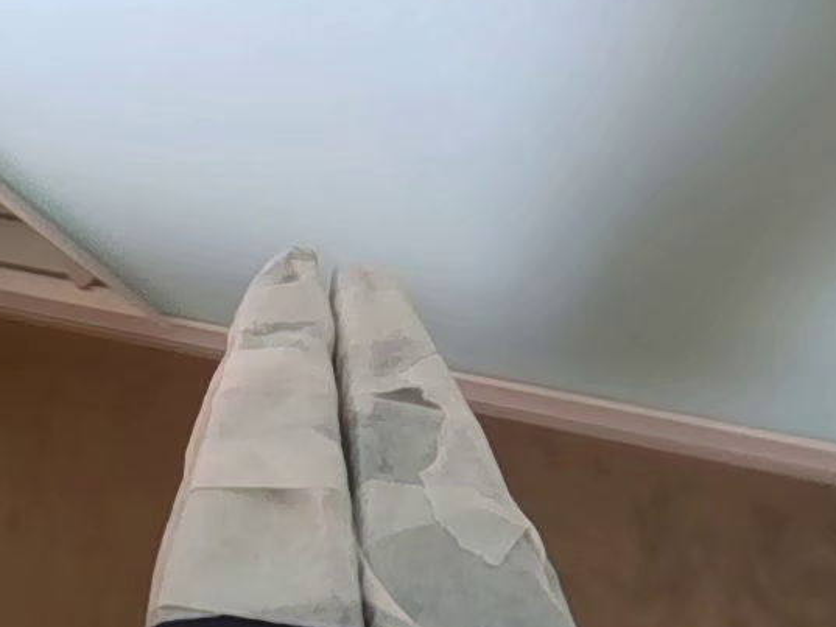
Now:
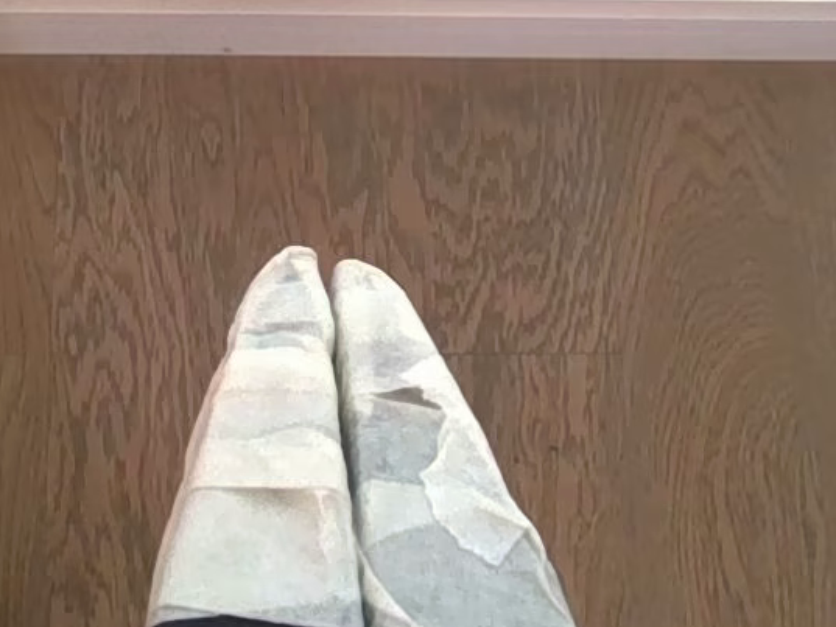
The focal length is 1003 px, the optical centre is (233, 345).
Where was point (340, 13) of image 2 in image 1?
[676, 418]
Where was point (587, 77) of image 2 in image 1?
out of view
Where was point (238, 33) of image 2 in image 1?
[571, 409]
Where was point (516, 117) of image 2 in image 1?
out of view
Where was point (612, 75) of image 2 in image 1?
out of view
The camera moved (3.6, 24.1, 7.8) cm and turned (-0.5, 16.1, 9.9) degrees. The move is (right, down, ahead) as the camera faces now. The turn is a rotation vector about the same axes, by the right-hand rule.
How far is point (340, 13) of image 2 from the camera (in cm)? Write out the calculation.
Match in image 1: (676, 418)
Lens distortion: small
Without the rotation = (676, 418) rotated by (0.5, -16.1, -9.9) degrees = (375, 356)
Disparity in y = 356 - 13 = 343 px
Pixels from centre = 356 - 345 = 11 px
Depth = (focal length × move down - pixels from centre × move ahead) / disparity = (1003 × 24.1 - 11 × 7.8) / 343 = (24172.3 - 85.8) / 343 = 24086.5 / 343 = 70.2 cm
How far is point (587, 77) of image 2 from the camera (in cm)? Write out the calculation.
Match in image 1: out of view, so can't triangulate
Depth by eye ≈ 73.9 cm
